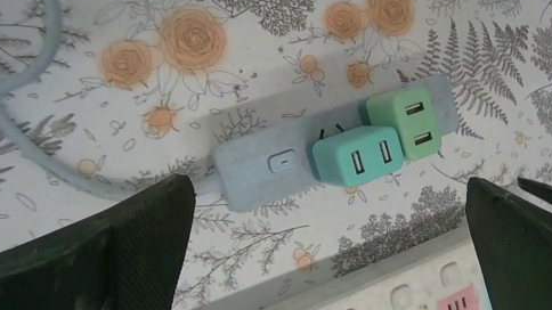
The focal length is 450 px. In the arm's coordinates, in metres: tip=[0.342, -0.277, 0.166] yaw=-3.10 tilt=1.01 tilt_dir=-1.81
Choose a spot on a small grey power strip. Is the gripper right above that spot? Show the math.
Small grey power strip: pixel (262, 169)
Where the gripper would land: (245, 176)
Error right in the picture ≈ 0.010 m
Error up in the picture ≈ 0.005 m
Picture right, in the arm's axes = (cos(yaw), sin(yaw)) = (cos(-3.10), sin(-3.10)) = (-0.999, -0.042)
Picture up, in the arm's axes = (-sin(yaw), cos(yaw)) = (0.042, -0.999)
Move = error right × picture right + error up × picture up = 0.010 × (-0.999, -0.042) + 0.005 × (0.042, -0.999) = (-0.010, -0.005) m
New position = tip + move = (0.342, -0.277) + (-0.010, -0.005) = (0.332, -0.282) m
Distance to move = √((-0.010)² + (-0.005)²) = 0.011 m
Lined up (within 0.02 m)? 0.011 < 0.02, so yes
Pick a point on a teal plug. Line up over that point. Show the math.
Teal plug: pixel (356, 160)
Where the gripper would land: (245, 176)
Error right in the picture ≈ 0.050 m
Error up in the picture ≈ 0.009 m
Picture right, in the arm's axes = (cos(yaw), sin(yaw)) = (cos(-3.10), sin(-3.10)) = (-0.999, -0.042)
Picture up, in the arm's axes = (-sin(yaw), cos(yaw)) = (0.042, -0.999)
Move = error right × picture right + error up × picture up = 0.050 × (-0.999, -0.042) + 0.009 × (0.042, -0.999) = (-0.050, -0.011) m
New position = tip + move = (0.342, -0.277) + (-0.050, -0.011) = (0.292, -0.288) m
Distance to move = √((-0.050)² + (-0.011)²) = 0.051 m
Lined up before moving (within 0.02 m)? 0.051 ≥ 0.02, so no
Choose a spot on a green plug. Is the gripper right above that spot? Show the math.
Green plug: pixel (412, 120)
Where the gripper would land: (245, 176)
Error right in the picture ≈ 0.084 m
Error up in the picture ≈ 0.033 m
Picture right, in the arm's axes = (cos(yaw), sin(yaw)) = (cos(-3.10), sin(-3.10)) = (-0.999, -0.042)
Picture up, in the arm's axes = (-sin(yaw), cos(yaw)) = (0.042, -0.999)
Move = error right × picture right + error up × picture up = 0.084 × (-0.999, -0.042) + 0.033 × (0.042, -0.999) = (-0.083, -0.036) m
New position = tip + move = (0.342, -0.277) + (-0.083, -0.036) = (0.259, -0.313) m
Distance to move = √((-0.083)² + (-0.036)²) = 0.090 m
Lined up (within 0.02 m)? 0.090 ≥ 0.02, so no
